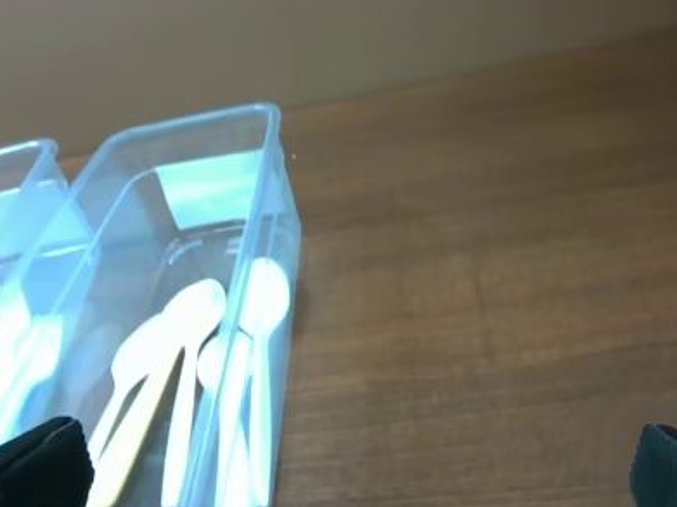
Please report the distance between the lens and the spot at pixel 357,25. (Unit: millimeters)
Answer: 565
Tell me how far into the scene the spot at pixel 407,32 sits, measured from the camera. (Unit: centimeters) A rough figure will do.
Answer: 57
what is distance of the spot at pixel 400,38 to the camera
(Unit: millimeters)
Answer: 575
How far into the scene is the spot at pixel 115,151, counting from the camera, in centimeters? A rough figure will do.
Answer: 40
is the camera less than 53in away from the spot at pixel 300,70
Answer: yes
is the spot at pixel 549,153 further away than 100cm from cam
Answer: no
